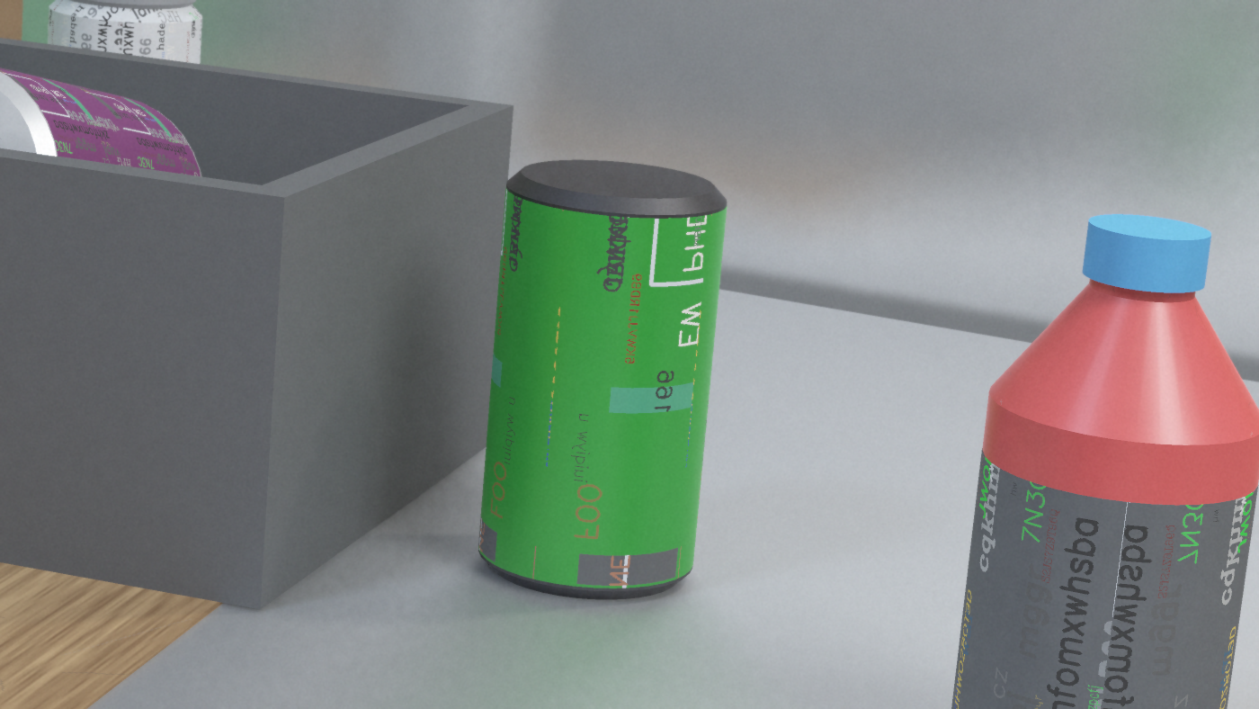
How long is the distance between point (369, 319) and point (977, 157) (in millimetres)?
456

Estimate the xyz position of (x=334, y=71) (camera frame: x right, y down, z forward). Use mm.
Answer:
(-139, -133, 1408)

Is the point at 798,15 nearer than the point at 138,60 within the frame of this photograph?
No

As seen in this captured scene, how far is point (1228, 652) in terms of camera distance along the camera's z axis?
74.3 centimetres

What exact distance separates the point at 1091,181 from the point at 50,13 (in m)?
0.444

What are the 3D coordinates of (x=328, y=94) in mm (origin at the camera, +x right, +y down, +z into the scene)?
(-102, -88, 1020)

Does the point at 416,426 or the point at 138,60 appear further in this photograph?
the point at 138,60

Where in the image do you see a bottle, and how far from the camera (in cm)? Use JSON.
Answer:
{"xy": [1114, 495], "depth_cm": 71.6}

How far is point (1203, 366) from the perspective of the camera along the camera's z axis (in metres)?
0.724

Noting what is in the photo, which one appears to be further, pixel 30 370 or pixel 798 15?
pixel 798 15

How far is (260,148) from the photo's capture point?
1031mm

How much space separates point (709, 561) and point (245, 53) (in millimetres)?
568

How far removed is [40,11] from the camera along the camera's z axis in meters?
1.465

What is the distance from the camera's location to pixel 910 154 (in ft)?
4.285

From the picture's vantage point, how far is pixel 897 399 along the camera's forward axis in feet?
3.804

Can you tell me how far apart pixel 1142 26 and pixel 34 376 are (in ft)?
1.873

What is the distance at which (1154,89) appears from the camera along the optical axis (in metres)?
1.259

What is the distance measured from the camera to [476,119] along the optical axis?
0.981 meters
